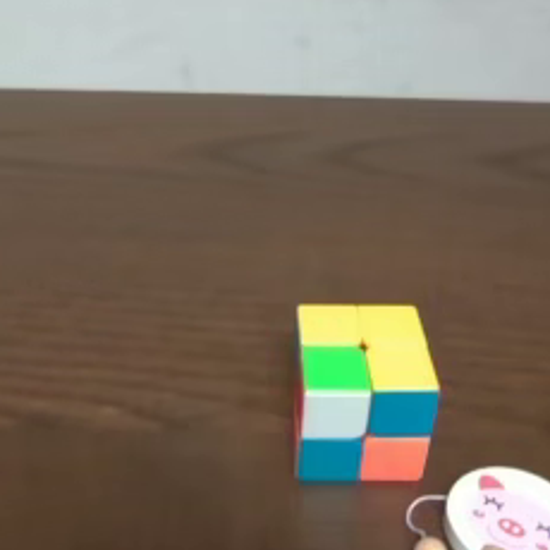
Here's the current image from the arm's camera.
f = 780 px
### If the pig-face rattle drum gets towed away from the middle of the image, which side goes first, left or right?
right

### Which way, left or right, should the view swing so the shot moves off the multicoloured cube at pixel column 369, row 395 and onto the pig-face rattle drum?
right

### Suppose a haze effect is added that grows stronger toward the bottom of the picture; which of the pig-face rattle drum or the multicoloured cube at pixel column 369, row 395 looks hazier?
the pig-face rattle drum

